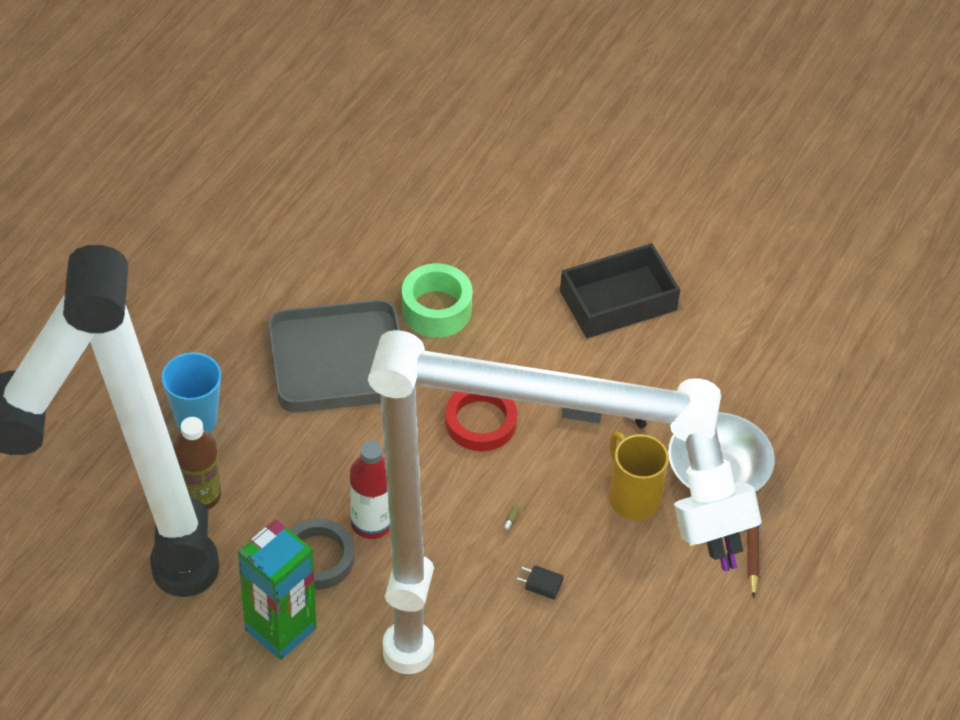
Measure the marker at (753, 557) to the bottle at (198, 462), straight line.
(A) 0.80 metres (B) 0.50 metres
(A) 0.80 metres
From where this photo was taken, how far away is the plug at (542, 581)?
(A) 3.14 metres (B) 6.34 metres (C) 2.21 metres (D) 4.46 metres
(A) 3.14 metres
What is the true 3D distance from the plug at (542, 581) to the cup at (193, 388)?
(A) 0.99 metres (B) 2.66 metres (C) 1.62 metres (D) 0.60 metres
(D) 0.60 metres
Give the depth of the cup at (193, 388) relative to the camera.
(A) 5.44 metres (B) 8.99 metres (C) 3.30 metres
(C) 3.30 metres
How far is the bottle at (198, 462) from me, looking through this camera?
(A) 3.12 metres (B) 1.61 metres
(A) 3.12 metres
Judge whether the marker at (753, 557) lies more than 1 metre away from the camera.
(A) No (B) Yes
(B) Yes
